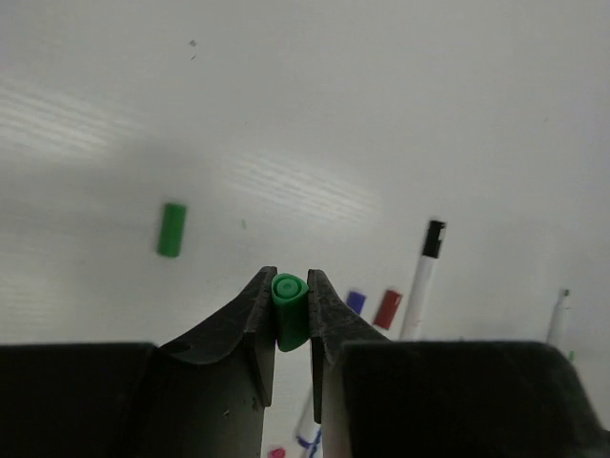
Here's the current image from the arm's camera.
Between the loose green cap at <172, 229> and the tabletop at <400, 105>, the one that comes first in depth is the loose green cap.
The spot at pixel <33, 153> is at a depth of 0.18 metres.
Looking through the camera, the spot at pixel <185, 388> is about 0.05 metres away.
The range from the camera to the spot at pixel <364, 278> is 0.28 metres.
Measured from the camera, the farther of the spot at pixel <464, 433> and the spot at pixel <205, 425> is the spot at pixel <205, 425>.
